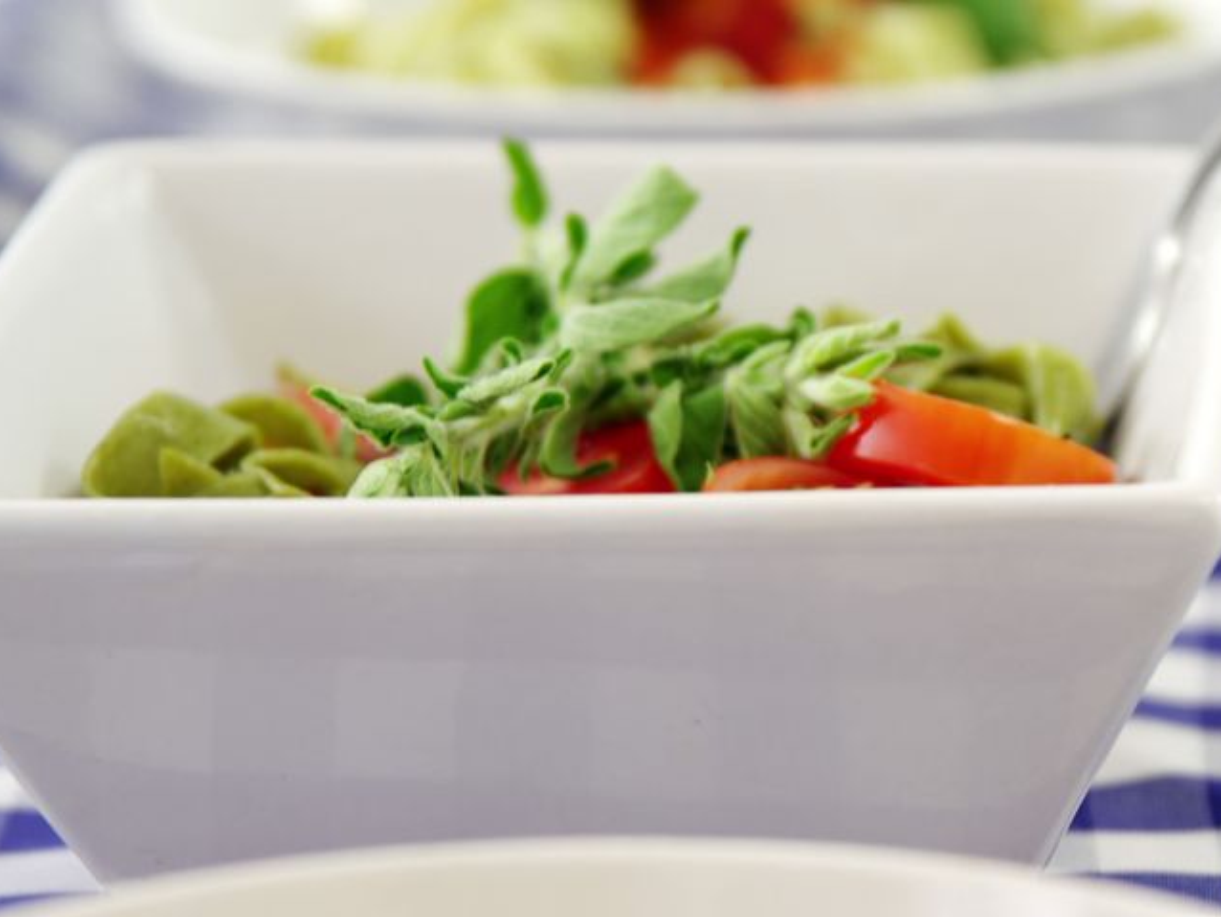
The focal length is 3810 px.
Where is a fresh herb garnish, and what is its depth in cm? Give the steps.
Pixel: (613, 358)
Edge pixels: (314, 389), (934, 345)
Apparent size = sqrt((934 - 314)^2 + (389 - 345)^2) = 622 px
Actual size: about 6.8 cm
Depth = focal length * actual size / apparent size = 3810 * 6.8 / 622 = 41.7 cm
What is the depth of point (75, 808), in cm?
39.8
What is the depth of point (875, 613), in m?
0.382
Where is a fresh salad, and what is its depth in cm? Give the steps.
Pixel: (628, 389)
Edge pixels: (115, 422), (1084, 372)
Apparent size = sqrt((1084 - 115)^2 + (422 - 372)^2) = 970 px
Actual size: about 10.7 cm
Depth = focal length * actual size / apparent size = 3810 * 10.7 / 970 = 42.0 cm
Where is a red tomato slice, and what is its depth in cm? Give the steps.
Pixel: (959, 445)
Edge pixels: (848, 433), (1116, 468)
Apparent size = sqrt((1116 - 848)^2 + (468 - 433)^2) = 270 px
Actual size: about 2.9 cm
Depth = focal length * actual size / apparent size = 3810 * 2.9 / 270 = 40.9 cm
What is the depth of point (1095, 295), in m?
0.493
